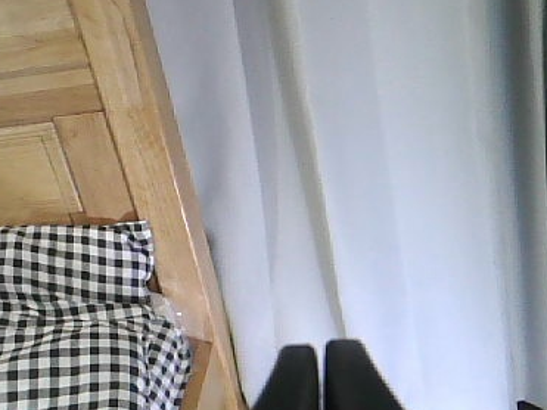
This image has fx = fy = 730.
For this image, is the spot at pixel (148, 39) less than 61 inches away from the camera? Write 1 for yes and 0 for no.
1
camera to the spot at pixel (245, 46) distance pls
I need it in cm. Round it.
96
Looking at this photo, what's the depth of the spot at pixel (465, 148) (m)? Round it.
0.94
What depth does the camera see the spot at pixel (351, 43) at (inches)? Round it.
35
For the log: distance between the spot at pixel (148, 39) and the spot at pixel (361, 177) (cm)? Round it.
32
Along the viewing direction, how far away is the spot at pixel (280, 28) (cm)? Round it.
88
